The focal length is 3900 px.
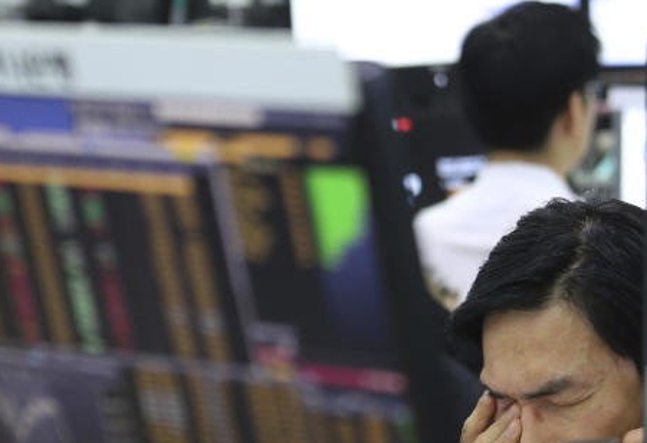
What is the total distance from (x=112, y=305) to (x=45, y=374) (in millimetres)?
96

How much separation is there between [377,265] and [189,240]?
14 centimetres

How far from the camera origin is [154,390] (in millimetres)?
2077

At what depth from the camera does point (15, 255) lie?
2.12 m

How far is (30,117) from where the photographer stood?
2071mm

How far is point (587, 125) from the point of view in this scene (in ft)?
21.8

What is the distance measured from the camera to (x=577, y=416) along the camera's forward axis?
12.9 feet

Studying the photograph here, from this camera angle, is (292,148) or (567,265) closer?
(292,148)

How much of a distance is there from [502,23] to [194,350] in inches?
178

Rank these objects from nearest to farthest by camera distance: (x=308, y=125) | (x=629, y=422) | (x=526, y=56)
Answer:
(x=308, y=125) → (x=629, y=422) → (x=526, y=56)

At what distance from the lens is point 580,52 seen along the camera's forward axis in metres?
6.47

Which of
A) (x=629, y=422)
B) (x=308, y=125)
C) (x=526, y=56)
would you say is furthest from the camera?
(x=526, y=56)

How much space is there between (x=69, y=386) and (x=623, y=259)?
1845mm

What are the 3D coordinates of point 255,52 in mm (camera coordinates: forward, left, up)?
(1891, 33, 82)

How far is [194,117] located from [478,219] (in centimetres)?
442

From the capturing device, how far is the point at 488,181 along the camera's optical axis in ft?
21.2

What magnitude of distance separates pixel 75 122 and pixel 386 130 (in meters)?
0.21

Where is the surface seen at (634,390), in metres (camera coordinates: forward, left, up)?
(3.90, -0.31, -0.17)

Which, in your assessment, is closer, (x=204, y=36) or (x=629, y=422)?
(x=204, y=36)

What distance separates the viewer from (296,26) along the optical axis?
24.7 ft

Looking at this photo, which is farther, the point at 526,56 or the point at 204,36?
the point at 526,56

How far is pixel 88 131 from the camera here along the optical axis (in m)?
2.03

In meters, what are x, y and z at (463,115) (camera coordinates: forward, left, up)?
(7.08, -0.25, 0.19)
